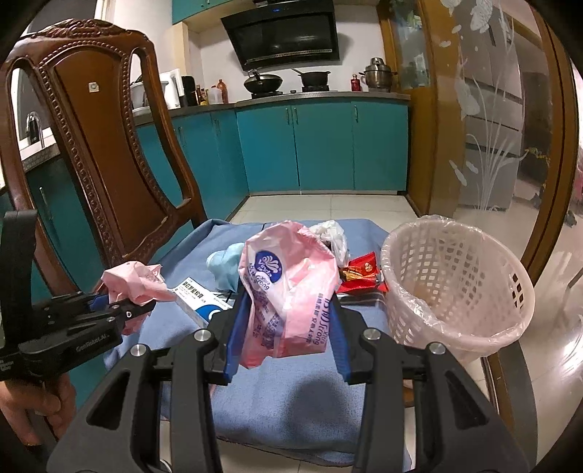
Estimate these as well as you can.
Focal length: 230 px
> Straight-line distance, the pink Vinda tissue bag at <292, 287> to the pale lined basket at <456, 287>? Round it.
46cm
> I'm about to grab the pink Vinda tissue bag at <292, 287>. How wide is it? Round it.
4cm
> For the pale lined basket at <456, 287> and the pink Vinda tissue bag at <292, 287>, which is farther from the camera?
the pale lined basket
